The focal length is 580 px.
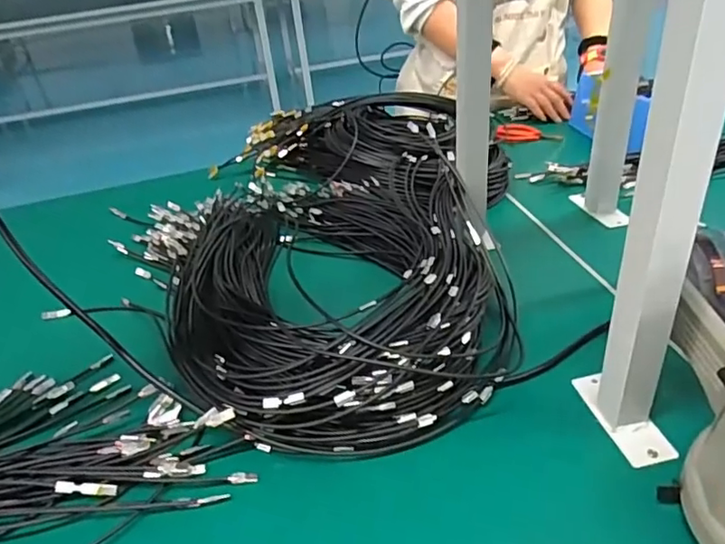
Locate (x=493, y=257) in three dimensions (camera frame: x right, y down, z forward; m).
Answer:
(0.148, -0.017, 0.657)

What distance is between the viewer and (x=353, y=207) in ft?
2.519

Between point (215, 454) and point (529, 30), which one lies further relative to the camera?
point (529, 30)

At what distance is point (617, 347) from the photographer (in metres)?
0.443

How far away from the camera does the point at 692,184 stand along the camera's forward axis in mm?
359

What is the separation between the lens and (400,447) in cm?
49.1

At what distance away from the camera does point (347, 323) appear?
50.0 centimetres

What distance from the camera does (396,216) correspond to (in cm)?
70.8

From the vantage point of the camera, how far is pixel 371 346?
0.479m

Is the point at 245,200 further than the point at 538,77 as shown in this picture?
No

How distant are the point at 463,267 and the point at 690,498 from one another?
274mm

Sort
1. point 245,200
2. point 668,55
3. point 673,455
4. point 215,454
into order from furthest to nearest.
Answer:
point 245,200 > point 215,454 > point 673,455 > point 668,55

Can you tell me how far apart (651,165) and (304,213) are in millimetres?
560

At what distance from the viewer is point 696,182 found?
35.8 centimetres

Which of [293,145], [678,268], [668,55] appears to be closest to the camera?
[668,55]

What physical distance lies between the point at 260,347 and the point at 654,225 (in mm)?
336

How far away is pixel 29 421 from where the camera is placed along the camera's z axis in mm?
566

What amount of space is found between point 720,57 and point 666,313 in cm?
17.6

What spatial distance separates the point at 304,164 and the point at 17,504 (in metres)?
0.692

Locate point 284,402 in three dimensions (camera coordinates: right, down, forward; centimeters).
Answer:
(-6.3, 10.6, 46.8)

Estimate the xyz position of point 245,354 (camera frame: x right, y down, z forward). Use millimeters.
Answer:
(-112, 79, 553)

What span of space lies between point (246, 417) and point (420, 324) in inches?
6.66

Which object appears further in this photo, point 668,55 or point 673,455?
point 673,455
